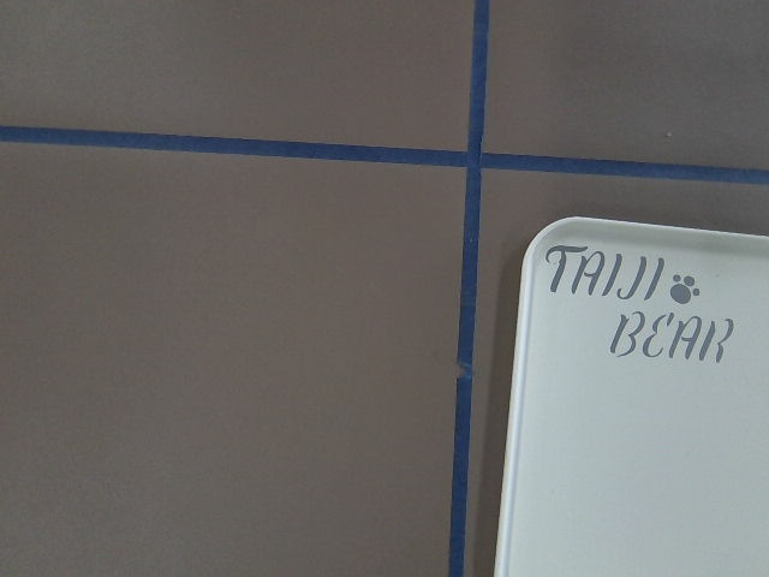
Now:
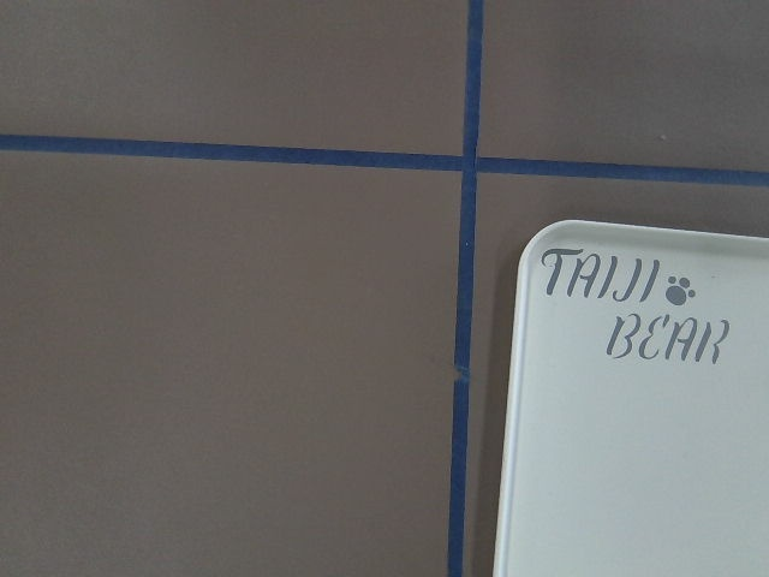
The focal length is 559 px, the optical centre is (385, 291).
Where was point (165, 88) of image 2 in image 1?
[168, 81]
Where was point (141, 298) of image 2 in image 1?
[143, 292]
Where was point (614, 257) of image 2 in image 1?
[619, 255]
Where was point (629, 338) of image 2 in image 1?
[633, 336]
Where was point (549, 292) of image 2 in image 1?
[553, 290]
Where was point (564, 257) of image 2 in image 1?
[568, 255]
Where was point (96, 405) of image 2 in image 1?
[97, 400]
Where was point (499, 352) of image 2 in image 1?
[502, 350]
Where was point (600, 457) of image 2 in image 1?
[602, 455]
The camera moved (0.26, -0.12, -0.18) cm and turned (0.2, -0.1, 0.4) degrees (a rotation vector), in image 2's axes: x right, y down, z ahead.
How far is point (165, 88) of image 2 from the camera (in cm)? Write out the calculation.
Same point in image 1: (168, 81)
Lens distortion: small
Without the rotation = (168, 81) rotated by (-0.2, 0.1, -0.4) degrees = (168, 85)
Parallax in x = 168 − 165 = 3 px, too small to triangulate
Estimated depth ≈ 35.5 cm
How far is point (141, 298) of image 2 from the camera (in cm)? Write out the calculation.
Same point in image 1: (143, 292)
Lens distortion: small
Without the rotation = (143, 292) rotated by (-0.2, 0.1, -0.4) degrees = (144, 296)
Parallax in x = 144 − 141 = 3 px, too small to triangulate
Estimated depth ≈ 35.4 cm
